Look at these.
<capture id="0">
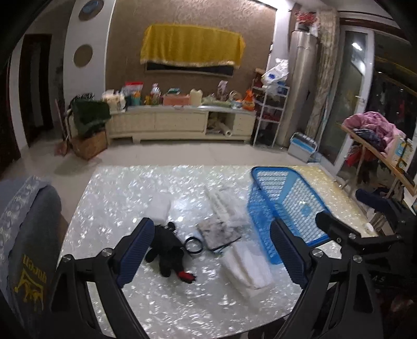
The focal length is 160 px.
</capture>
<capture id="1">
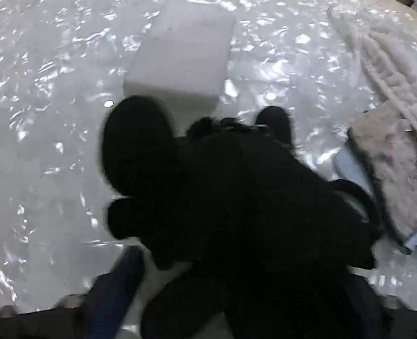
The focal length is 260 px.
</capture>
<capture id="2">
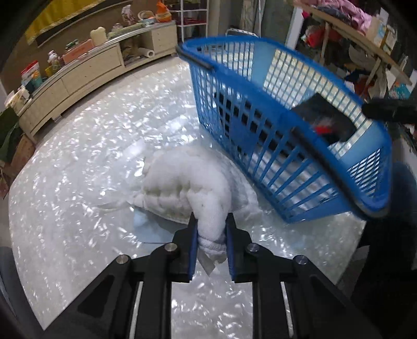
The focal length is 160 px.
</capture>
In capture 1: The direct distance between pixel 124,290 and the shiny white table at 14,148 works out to one hundred twenty-five millimetres.
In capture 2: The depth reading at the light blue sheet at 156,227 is one hundred seventy-five millimetres.
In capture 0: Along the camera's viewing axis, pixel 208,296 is two hundred sixty-seven millimetres out.
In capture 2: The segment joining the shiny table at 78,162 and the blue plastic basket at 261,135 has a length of two hundred ninety-seven millimetres.
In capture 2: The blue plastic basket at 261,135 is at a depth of one hundred twenty-seven millimetres.
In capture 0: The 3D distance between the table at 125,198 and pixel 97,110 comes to one thousand two hundred two millimetres.
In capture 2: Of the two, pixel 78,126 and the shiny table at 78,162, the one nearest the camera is the shiny table at 78,162.
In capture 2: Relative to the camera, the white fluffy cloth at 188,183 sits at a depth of one hundred twenty millimetres.
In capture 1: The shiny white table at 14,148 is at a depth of one hundred thirty-eight millimetres.
